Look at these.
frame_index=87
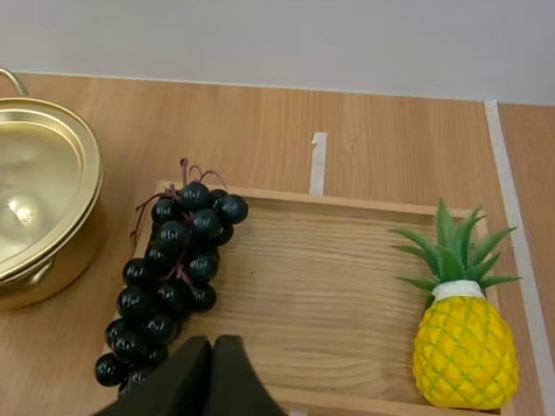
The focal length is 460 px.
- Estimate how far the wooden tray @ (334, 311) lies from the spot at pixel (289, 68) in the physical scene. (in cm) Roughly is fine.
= 25
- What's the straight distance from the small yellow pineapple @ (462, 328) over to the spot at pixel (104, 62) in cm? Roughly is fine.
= 41
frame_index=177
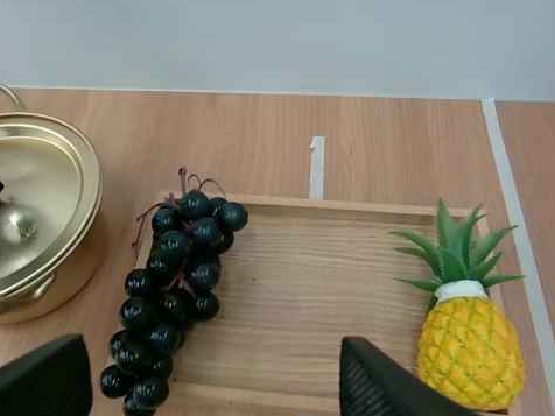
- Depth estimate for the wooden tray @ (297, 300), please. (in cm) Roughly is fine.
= 33
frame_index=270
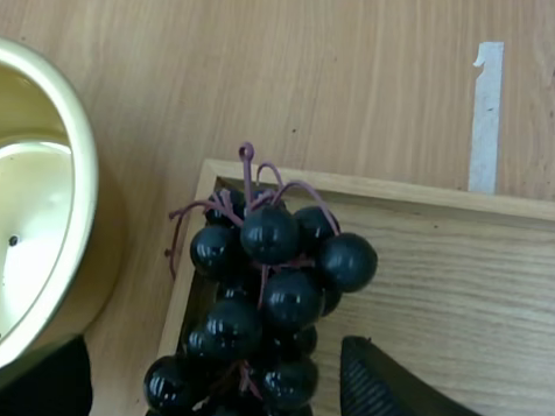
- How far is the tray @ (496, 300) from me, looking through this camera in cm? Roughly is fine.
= 19
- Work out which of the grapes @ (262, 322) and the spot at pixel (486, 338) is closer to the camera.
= grapes @ (262, 322)
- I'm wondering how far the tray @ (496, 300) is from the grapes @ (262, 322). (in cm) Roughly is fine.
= 11
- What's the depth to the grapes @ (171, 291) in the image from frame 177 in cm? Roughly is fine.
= 29
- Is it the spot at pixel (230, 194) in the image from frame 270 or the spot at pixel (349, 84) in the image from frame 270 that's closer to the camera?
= spot at pixel (230, 194) in the image from frame 270
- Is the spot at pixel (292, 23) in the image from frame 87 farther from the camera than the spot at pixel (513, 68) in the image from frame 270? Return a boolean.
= True
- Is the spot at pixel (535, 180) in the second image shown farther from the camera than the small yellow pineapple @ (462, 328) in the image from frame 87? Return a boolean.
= True
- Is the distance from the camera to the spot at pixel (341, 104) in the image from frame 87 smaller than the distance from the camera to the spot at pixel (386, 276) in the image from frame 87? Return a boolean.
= False
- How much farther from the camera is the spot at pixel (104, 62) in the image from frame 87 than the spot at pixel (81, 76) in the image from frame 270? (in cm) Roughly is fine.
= 19
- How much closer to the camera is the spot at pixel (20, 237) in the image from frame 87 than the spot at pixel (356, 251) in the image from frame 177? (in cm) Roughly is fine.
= 7
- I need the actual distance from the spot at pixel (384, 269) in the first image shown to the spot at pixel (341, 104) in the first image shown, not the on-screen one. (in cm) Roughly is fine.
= 19
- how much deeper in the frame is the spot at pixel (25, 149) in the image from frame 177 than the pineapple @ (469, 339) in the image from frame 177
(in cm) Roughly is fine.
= 9
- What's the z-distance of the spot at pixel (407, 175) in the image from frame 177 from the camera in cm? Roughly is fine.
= 40
